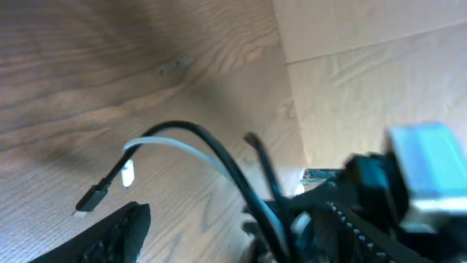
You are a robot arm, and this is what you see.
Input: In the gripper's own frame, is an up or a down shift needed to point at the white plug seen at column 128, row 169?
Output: Down.
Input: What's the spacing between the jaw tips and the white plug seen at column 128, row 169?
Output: Approximately 8.9in.
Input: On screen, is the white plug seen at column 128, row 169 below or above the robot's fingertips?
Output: Above.
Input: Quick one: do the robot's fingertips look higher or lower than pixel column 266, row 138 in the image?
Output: Lower.
